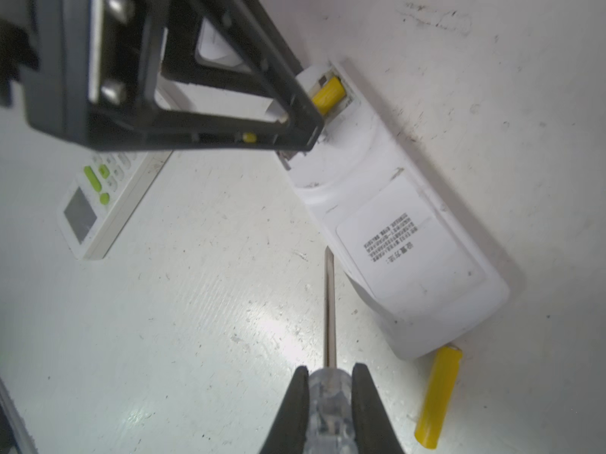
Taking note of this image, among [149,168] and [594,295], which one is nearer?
[594,295]

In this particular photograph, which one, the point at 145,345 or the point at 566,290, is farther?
the point at 145,345

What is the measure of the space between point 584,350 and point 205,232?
0.665ft

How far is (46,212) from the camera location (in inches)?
10.53

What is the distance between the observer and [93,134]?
3.16 inches

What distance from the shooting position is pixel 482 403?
3.99 inches

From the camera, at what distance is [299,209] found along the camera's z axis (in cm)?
15.0

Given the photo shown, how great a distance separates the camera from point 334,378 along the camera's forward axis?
0.270 ft

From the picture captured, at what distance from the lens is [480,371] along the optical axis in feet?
0.339

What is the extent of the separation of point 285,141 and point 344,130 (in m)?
0.039

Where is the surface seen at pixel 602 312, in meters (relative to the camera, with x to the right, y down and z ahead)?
(0.119, 0.032, 0.089)

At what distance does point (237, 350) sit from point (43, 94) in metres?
0.136

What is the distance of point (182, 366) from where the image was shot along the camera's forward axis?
0.174 m

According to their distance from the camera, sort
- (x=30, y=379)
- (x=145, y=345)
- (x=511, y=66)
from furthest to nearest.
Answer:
(x=30, y=379)
(x=145, y=345)
(x=511, y=66)

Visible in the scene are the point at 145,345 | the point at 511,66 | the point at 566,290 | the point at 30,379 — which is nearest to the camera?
the point at 566,290

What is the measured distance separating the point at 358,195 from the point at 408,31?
0.295ft

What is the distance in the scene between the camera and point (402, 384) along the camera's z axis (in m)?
0.116

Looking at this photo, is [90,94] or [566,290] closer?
[90,94]

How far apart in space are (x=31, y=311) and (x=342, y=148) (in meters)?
0.321

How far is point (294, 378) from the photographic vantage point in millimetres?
80

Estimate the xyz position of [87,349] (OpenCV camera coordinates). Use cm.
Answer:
(-17.4, 9.4, 21.8)

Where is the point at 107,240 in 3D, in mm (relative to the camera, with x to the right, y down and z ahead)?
(-155, 12, 218)

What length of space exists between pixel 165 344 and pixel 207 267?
6.2cm
